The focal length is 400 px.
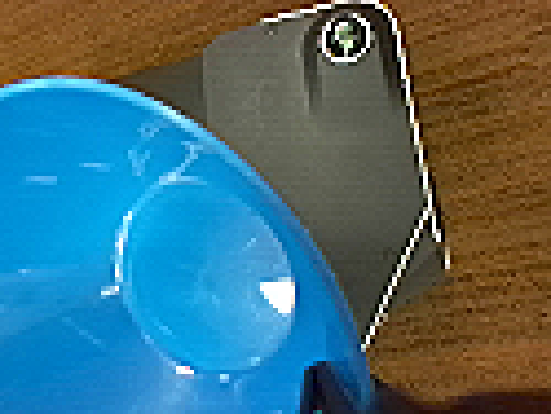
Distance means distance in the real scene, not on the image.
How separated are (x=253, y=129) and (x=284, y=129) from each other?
3.9 centimetres

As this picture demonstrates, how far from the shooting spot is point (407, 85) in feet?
1.390

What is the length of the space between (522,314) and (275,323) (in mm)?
588

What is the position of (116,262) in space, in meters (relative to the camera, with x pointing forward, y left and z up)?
(0.186, 0.074, -0.026)

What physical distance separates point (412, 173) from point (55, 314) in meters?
0.340

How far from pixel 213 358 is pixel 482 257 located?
0.564 metres

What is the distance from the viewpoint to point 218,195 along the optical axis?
166 mm

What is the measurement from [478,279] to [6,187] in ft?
2.109

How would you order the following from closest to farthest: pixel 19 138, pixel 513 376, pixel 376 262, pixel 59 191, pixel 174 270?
pixel 19 138 → pixel 59 191 → pixel 174 270 → pixel 376 262 → pixel 513 376

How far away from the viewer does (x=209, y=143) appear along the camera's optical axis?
114 millimetres

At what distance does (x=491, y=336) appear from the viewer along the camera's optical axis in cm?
61.5

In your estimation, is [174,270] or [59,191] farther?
[174,270]

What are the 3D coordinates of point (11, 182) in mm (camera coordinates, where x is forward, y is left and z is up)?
(148, 98, 9)

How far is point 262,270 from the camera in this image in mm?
170

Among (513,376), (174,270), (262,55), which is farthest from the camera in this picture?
(513,376)

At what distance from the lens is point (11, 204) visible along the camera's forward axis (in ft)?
0.504

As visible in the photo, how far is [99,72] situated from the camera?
83.9cm

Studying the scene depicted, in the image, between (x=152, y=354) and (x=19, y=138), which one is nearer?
(x=19, y=138)

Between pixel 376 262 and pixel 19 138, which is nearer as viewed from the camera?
pixel 19 138

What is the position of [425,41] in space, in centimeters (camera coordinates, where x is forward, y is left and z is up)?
(64.9, -24.5, 27.1)

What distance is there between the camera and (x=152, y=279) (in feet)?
0.608

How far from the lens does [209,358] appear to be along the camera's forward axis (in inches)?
7.15

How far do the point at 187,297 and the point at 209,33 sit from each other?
2.297 feet
